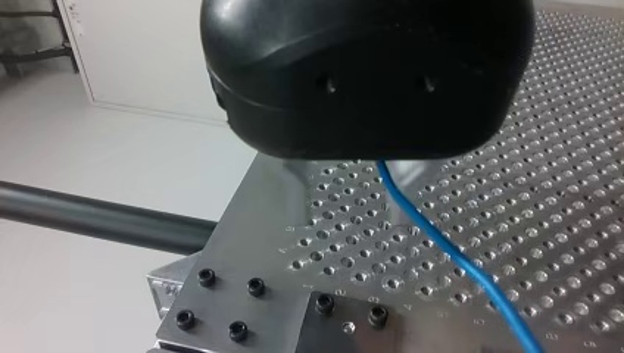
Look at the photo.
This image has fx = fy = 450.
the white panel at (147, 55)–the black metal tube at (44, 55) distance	23.7 inches
